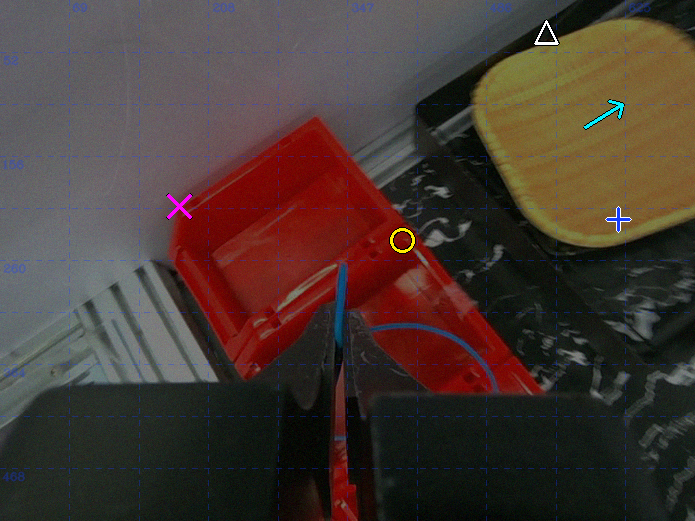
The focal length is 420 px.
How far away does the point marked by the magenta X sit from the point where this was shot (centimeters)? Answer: 36.9 cm
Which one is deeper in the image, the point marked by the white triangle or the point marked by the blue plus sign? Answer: the point marked by the white triangle
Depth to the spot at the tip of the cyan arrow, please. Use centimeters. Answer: 37.5 cm
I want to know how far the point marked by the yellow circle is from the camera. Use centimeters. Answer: 31.5 cm
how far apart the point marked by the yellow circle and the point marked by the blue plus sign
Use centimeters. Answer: 17.7 cm
